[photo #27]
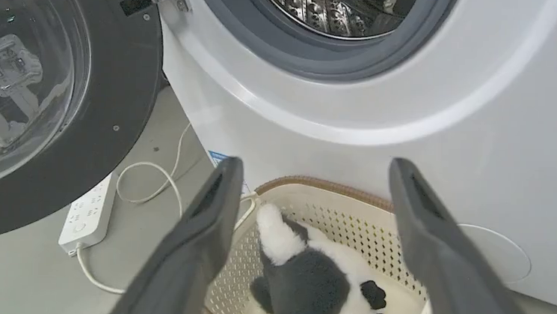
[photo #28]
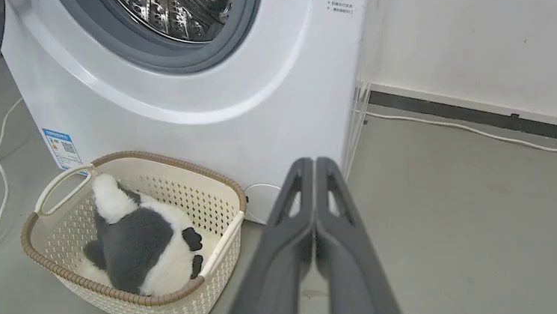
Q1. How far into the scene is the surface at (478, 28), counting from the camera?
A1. 33.1 inches

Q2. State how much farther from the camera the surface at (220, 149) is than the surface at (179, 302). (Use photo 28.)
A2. 4.6 inches

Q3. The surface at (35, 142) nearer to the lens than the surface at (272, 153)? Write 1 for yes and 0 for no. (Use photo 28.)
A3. 0

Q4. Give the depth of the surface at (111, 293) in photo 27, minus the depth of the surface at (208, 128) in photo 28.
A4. 4.8 inches

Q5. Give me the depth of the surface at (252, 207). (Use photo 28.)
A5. 26.8 inches

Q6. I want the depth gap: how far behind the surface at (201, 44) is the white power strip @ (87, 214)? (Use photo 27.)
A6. 13.7 inches

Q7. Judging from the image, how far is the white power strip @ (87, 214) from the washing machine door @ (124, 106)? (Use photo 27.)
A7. 19.1 inches

